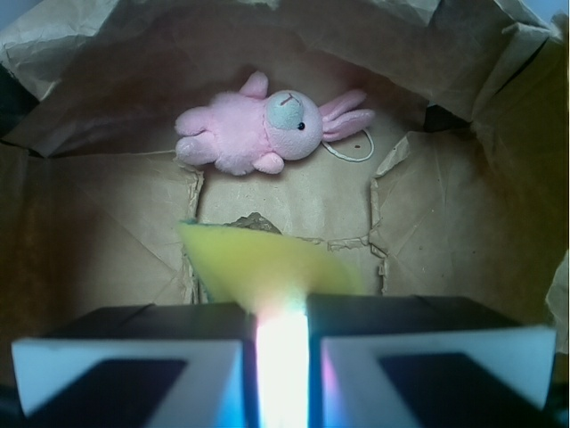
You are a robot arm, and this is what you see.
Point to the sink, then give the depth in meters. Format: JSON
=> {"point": null, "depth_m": null}
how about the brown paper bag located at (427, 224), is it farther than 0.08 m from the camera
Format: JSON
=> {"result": true}
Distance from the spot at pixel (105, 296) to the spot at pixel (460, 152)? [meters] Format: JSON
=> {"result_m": 0.226}
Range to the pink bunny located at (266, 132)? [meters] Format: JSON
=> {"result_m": 0.153}
